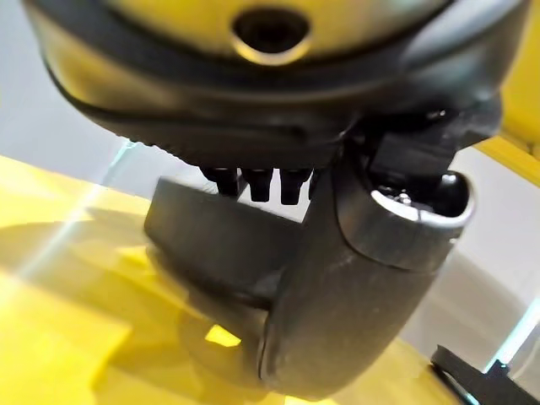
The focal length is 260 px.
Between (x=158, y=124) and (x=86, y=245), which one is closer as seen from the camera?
(x=158, y=124)

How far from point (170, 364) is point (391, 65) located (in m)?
0.085

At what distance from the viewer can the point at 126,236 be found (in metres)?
0.121

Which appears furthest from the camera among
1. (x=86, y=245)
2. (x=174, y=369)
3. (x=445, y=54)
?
(x=86, y=245)

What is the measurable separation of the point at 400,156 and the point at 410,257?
0.021m

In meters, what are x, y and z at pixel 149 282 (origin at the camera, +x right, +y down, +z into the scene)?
(-0.048, 0.025, 0.093)

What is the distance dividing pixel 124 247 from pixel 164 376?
0.066 meters

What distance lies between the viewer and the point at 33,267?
2.89 inches

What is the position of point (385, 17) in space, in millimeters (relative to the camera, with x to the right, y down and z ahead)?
(17, -32, 41)

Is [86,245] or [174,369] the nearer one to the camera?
[174,369]

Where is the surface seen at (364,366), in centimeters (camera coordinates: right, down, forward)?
(2.3, 4.3, 7.1)

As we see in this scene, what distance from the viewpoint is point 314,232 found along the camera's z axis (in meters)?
0.062

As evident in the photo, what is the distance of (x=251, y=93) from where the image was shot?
4.8cm

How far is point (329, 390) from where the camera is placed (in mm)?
77

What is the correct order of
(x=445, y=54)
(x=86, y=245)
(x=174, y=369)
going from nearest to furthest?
(x=445, y=54) < (x=174, y=369) < (x=86, y=245)

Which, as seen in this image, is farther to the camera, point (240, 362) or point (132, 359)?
point (240, 362)

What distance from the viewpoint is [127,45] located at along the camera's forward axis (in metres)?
0.044

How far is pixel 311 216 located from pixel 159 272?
7.3 centimetres

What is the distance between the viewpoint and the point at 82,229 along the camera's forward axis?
10.7cm

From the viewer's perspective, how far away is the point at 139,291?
8.5 cm

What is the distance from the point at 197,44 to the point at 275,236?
2.04 inches

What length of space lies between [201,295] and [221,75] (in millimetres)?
84

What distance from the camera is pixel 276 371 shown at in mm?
73
